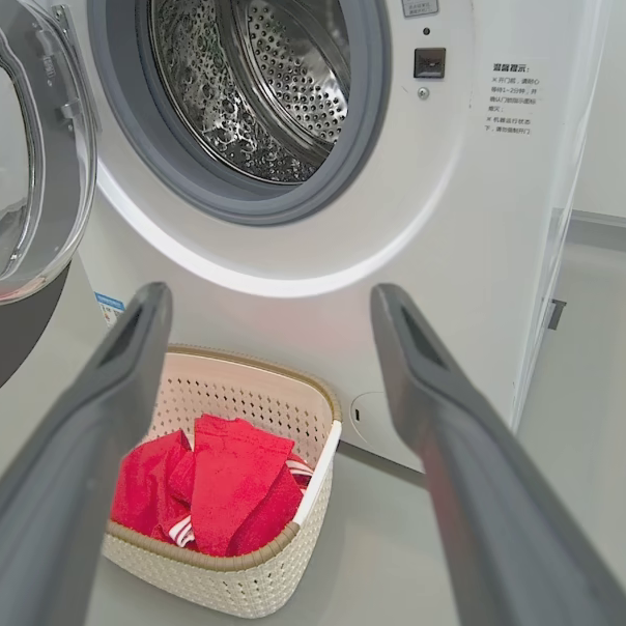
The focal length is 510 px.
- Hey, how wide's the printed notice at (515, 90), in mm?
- 31 millimetres
